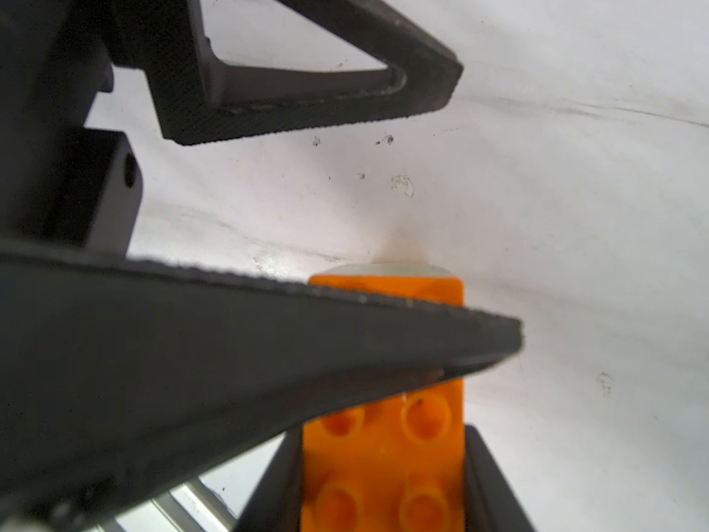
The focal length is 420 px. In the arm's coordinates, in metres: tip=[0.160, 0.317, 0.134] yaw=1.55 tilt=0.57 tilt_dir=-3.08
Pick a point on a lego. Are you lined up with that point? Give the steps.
Lego: at (384, 454)
Where the gripper would land: (383, 458)
Gap right in the image ≈ 0.001 m
Gap up in the image ≈ 0.009 m
Image right, in the arm's axes = (cos(yaw), sin(yaw)) = (cos(1.55), sin(1.55)) = (0.021, 1.000)
Image up, in the arm's axes = (-sin(yaw), cos(yaw)) = (-1.000, 0.021)
Move = gap right * image right + gap up * image up = 0.001 * (0.021, 1.000) + 0.009 * (-1.000, 0.021) = (-0.009, 0.001) m
Goal = tip + move = (0.160, 0.317) + (-0.009, 0.001) = (0.151, 0.318) m
Distance to move = sqrt((-0.009)^2 + 0.001^2) = 0.009 m
Lined up (within 0.02 m)? 0.009 < 0.02, so yes
